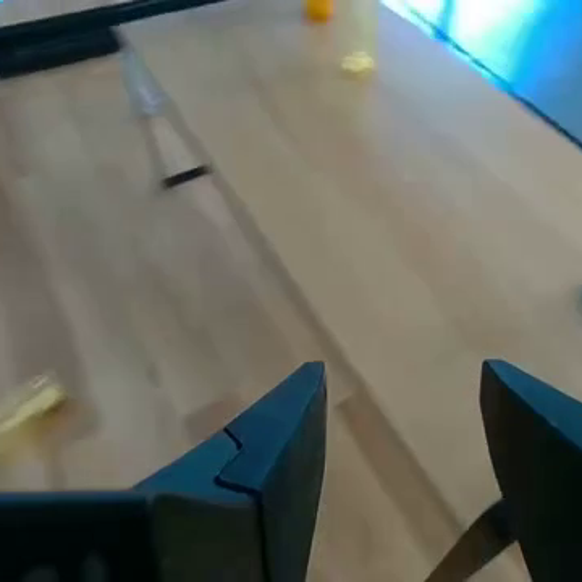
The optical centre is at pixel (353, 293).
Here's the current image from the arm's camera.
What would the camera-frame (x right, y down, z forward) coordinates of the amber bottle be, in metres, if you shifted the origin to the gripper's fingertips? (-0.244, 0.064, 0.229)
